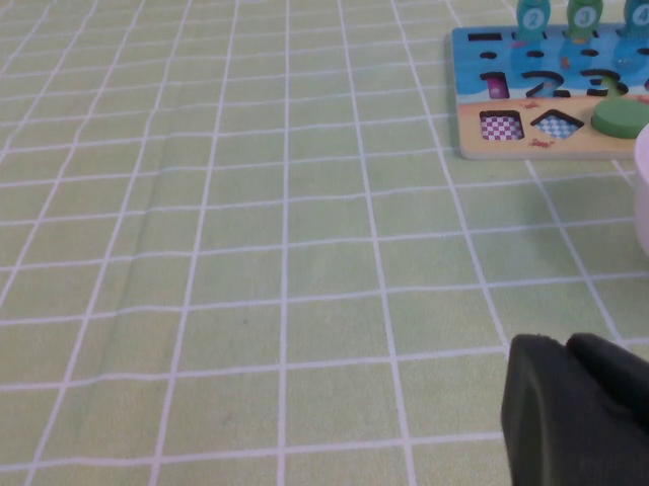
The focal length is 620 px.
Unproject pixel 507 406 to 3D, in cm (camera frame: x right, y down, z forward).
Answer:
(3.4, 3.0, 11.7)

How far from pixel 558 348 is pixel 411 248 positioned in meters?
0.218

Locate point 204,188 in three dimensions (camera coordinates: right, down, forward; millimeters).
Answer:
(-74, -37, 375)

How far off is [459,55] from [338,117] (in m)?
0.117

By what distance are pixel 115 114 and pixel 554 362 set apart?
1.372 feet

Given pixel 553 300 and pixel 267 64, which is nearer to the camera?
pixel 553 300

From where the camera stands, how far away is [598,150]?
365 mm

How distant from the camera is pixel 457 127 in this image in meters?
0.405

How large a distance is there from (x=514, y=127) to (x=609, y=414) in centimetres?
33.7

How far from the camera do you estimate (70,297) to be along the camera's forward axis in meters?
0.313

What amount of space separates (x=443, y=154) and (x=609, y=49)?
17.8cm

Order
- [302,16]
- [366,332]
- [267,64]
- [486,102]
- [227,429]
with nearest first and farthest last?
[227,429] < [366,332] < [486,102] < [267,64] < [302,16]

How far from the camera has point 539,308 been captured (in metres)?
0.285

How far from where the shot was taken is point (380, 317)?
0.288m

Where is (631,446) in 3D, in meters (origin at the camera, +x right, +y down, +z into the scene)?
(0.035, 0.023, 0.071)

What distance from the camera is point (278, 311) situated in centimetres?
29.5

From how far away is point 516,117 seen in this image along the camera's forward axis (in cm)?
40.0

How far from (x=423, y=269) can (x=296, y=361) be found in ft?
0.271

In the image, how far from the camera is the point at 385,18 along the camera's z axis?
54.7cm

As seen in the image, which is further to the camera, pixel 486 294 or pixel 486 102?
pixel 486 102

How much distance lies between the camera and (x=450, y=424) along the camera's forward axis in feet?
0.802

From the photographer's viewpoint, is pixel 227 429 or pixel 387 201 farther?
pixel 387 201

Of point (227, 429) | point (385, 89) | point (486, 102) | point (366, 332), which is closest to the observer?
point (227, 429)
